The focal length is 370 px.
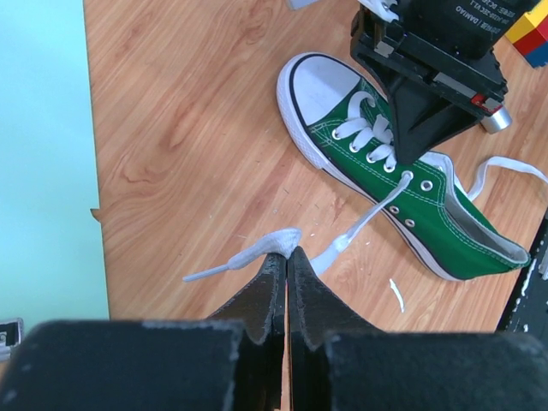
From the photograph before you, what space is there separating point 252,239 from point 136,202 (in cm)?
10.1

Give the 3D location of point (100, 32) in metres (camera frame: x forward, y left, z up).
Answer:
(0.328, 0.151, 0.151)

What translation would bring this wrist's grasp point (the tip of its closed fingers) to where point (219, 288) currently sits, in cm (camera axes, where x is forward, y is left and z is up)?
(16.6, 5.1, -5.1)

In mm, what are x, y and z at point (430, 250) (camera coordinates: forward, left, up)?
(323, -139, -40)

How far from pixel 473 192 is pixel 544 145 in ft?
0.39

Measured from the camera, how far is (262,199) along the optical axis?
33.3 centimetres

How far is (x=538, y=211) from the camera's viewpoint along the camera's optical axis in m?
0.39

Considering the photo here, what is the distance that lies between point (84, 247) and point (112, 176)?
0.06m

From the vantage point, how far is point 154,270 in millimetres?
308

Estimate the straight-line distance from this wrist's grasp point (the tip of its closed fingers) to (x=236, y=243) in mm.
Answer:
179

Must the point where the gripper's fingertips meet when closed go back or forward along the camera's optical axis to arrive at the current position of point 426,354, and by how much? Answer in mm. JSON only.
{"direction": "back", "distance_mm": 117}

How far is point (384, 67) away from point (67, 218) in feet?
0.86

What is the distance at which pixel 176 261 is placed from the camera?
1.023 feet

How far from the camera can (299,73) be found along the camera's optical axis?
0.31 m

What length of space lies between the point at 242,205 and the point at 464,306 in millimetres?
239

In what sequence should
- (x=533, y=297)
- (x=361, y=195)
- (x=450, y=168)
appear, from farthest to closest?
(x=533, y=297)
(x=361, y=195)
(x=450, y=168)

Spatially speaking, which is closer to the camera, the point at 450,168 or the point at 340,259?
the point at 450,168

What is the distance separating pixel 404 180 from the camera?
0.984 ft

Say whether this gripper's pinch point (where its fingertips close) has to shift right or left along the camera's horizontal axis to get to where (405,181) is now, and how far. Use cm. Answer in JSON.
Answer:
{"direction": "right", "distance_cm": 10.3}

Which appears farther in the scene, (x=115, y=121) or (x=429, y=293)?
(x=429, y=293)

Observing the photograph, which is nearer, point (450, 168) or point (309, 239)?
point (450, 168)

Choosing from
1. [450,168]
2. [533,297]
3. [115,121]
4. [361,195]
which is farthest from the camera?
[533,297]

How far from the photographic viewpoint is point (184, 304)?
1.011 feet

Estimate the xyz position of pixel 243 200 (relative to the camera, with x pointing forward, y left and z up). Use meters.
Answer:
(0.330, 0.027, 0.004)

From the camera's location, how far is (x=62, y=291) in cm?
29.1

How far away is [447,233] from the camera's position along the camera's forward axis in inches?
11.93

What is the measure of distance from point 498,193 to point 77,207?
0.40 m
